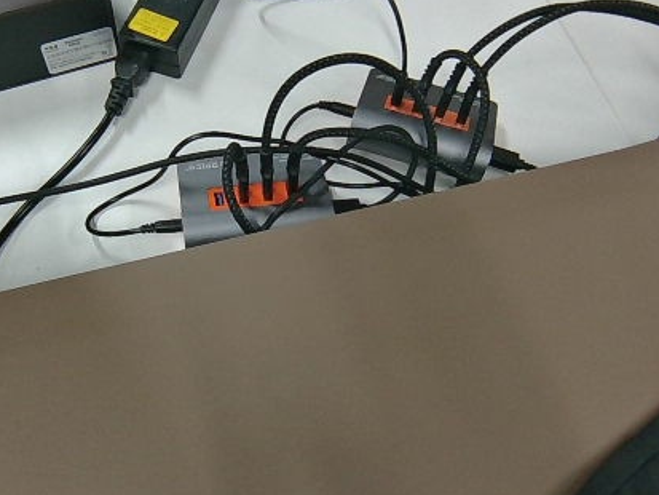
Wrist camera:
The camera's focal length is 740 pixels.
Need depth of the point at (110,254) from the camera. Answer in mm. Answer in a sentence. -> Along the camera's viewing axis, the point at (110,254) is 472 millimeters out.
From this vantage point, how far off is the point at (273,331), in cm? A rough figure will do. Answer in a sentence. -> The point at (273,331) lies at roughly 36 centimeters from the camera.
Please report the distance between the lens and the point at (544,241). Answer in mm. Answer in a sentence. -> Looking through the camera, the point at (544,241) is about 411 millimeters away.
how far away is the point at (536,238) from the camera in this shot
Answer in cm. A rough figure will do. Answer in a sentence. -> Measured from the camera, the point at (536,238) is 41 centimeters away.
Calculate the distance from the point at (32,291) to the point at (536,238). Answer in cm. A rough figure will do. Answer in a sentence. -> Measured in 3D, the distance from the point at (32,291) to the point at (536,238) is 26 centimeters.
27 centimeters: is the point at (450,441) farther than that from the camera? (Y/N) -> Y
